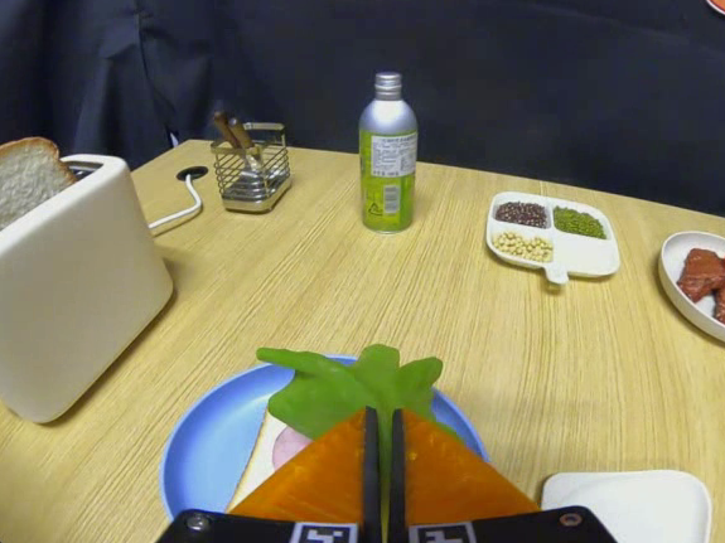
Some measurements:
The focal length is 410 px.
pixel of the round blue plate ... column 198, row 446
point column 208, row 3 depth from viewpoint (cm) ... 66.9
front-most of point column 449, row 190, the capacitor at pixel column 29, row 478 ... Not in view.
